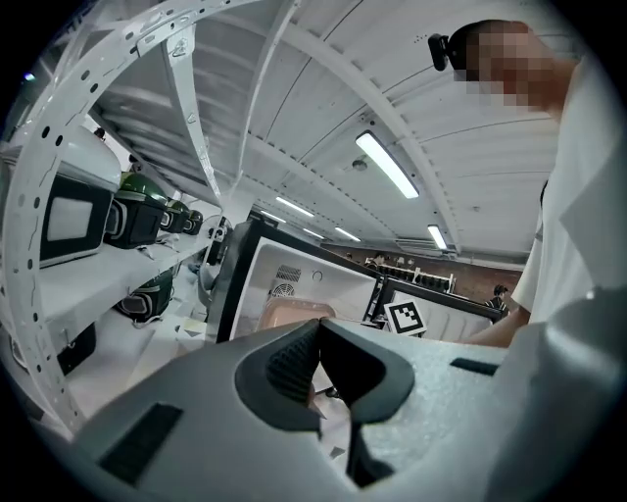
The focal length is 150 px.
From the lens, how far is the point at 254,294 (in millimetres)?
437

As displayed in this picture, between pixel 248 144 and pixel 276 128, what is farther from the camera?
pixel 248 144

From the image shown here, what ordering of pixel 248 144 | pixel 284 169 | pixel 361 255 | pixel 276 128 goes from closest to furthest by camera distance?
1. pixel 276 128
2. pixel 248 144
3. pixel 284 169
4. pixel 361 255

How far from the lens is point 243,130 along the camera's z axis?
754mm

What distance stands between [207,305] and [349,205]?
10.739 feet

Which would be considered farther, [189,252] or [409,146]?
[409,146]

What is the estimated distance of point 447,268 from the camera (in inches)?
133.95

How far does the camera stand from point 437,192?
172.7cm

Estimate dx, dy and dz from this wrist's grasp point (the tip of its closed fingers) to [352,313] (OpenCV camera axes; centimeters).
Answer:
(11.4, 16.8, 35.9)

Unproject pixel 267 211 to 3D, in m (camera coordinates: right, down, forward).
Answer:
(-1.488, -1.139, 4.392)

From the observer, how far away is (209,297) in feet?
3.55

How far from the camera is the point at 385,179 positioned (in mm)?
2251

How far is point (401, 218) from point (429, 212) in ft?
2.54

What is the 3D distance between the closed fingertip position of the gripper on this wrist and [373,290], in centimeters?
38.7

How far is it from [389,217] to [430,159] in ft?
6.90

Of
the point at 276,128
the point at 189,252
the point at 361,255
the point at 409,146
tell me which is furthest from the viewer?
the point at 361,255

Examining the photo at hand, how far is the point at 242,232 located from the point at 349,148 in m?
2.26

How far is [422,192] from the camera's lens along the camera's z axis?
2.11 m

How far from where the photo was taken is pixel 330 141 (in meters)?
1.88

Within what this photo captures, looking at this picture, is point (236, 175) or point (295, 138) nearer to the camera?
point (236, 175)

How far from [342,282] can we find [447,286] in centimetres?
394.3

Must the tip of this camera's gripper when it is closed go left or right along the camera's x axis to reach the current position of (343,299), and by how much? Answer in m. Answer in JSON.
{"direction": "right", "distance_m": 0.091}

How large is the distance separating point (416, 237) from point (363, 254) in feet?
5.93

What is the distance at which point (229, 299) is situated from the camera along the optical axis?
217mm

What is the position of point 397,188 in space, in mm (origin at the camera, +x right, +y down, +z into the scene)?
(1441, -1053, 2334)

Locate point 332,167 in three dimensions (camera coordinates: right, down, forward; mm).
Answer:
(298, -1455, 2460)

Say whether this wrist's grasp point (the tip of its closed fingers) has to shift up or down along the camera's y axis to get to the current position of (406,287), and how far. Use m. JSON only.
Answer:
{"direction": "down", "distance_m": 0.065}
